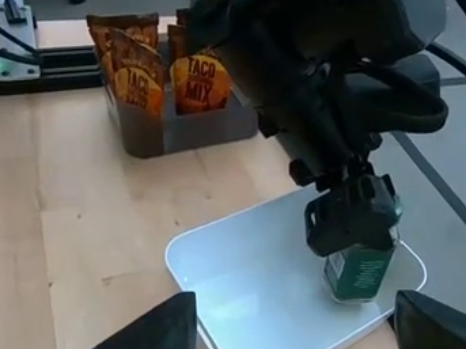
left or right of the jaws: the brown spice packet at pixel (x=136, y=61) -> left
please estimate depth for the brown spice packet at pixel (x=136, y=61)
In cm, please. Digits only. -> 47
Q: Based on the wrist camera image, which vertical direction must the end effector shift to point directly at the brown spice packet at pixel (x=136, y=61)? -> up
